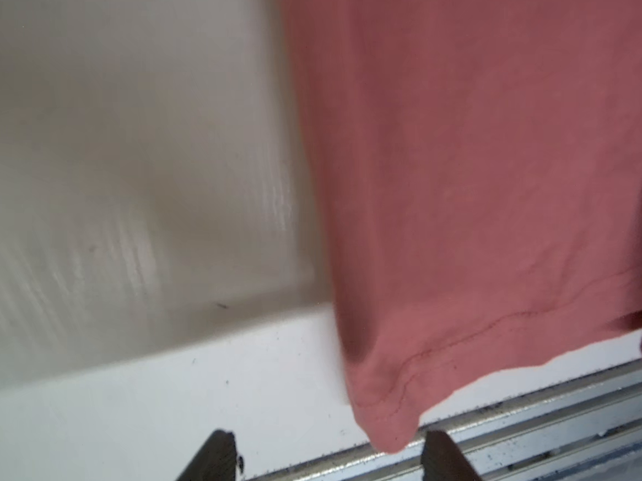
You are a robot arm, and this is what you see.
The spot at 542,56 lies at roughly 10.1 centimeters from the camera.
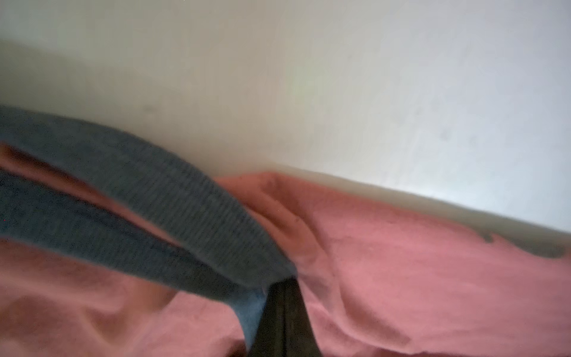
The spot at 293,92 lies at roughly 6.1 centimeters from the camera.
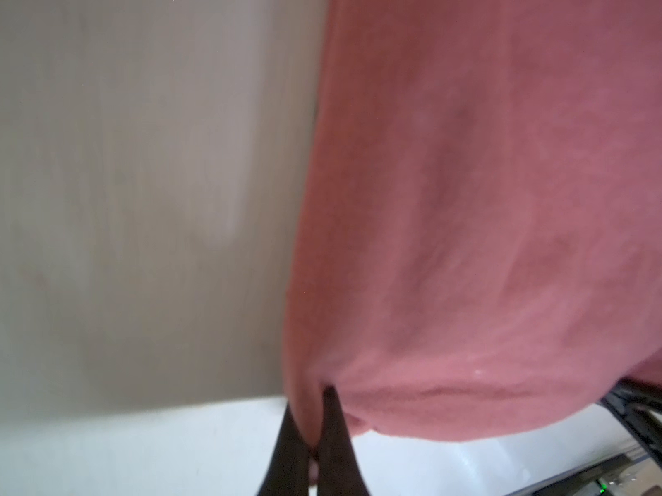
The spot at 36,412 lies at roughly 6.6 centimeters from the camera.
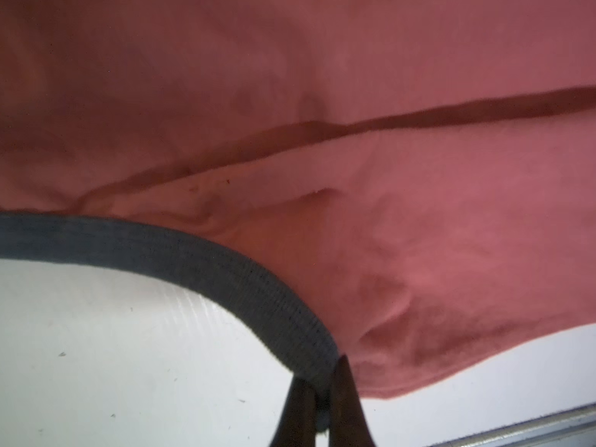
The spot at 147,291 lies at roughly 12.9 centimeters from the camera.
